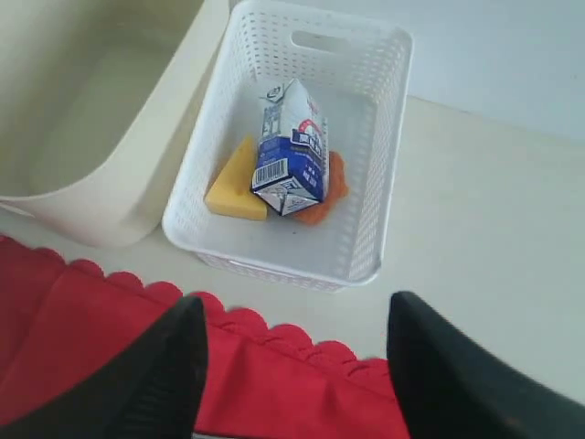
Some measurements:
### What's the depth of the milk carton at x=291, y=151 in this frame (cm)?
Looks like 34.3cm.

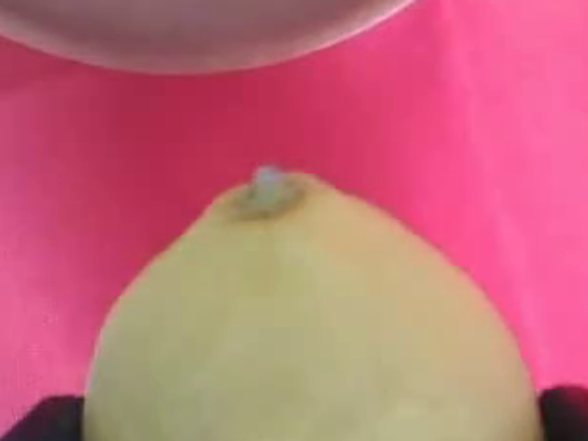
### What's the depth of the lemon at x=317, y=409 in this frame (cm)?
Looks like 9.5cm.

